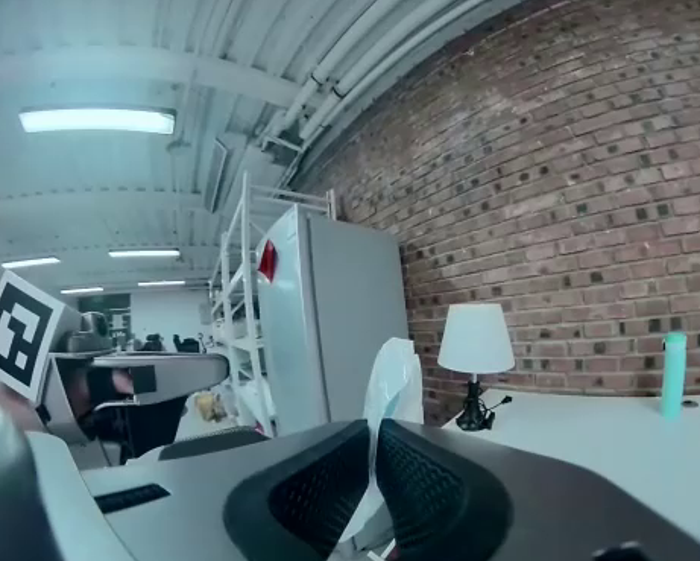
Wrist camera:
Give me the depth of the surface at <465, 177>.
91.5 cm, roughly.

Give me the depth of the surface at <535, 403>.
56.2 cm, roughly.

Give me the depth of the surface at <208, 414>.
233.1 cm, roughly.

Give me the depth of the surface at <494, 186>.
81.2 cm, roughly.

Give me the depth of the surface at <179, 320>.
485.0 cm, roughly.

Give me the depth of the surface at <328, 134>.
179.4 cm, roughly.

